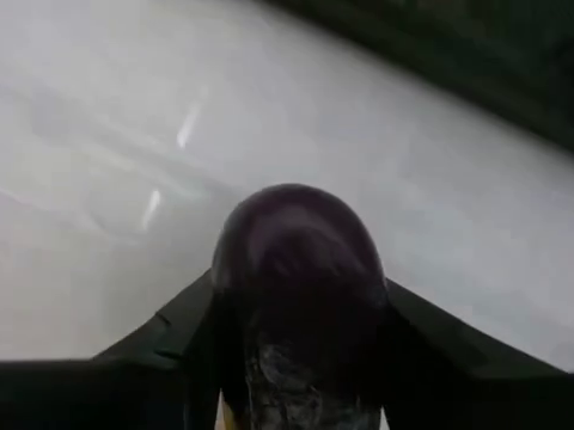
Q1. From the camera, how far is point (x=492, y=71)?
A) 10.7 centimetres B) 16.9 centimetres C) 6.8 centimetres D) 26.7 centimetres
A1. B

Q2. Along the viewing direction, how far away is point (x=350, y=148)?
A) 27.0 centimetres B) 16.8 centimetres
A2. B

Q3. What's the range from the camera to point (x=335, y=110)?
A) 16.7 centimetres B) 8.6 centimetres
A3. A

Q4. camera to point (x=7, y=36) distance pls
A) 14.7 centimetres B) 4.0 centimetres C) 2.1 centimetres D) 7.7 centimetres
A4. A

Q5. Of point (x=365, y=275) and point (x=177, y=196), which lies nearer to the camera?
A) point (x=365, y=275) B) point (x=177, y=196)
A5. A

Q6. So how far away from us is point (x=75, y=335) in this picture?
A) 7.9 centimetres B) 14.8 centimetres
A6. B

